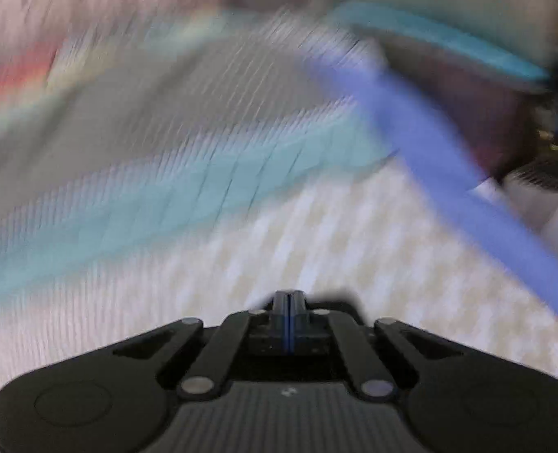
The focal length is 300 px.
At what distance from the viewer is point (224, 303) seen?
0.172m

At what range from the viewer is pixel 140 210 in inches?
7.71

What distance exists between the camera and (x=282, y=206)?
19.9cm

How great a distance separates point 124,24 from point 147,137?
1.437ft

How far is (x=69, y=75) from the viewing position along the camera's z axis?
0.242 meters

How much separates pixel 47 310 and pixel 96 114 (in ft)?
0.549

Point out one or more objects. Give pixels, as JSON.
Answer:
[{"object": "blue band", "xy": [436, 160]}]

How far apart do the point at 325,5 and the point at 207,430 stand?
0.571 meters

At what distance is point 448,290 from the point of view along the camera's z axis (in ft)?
0.530

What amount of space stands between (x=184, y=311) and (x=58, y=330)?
0.317 feet

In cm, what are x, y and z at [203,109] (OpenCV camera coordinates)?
(-6.0, -9.3, 22.5)

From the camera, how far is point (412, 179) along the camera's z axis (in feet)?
0.694

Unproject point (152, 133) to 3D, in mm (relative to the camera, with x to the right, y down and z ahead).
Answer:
(-99, -73, 216)

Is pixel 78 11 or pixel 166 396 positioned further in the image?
pixel 78 11

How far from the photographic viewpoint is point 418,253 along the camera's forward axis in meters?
0.181

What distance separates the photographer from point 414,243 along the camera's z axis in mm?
186

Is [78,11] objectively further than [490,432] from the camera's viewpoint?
Yes

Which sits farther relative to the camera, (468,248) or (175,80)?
(175,80)
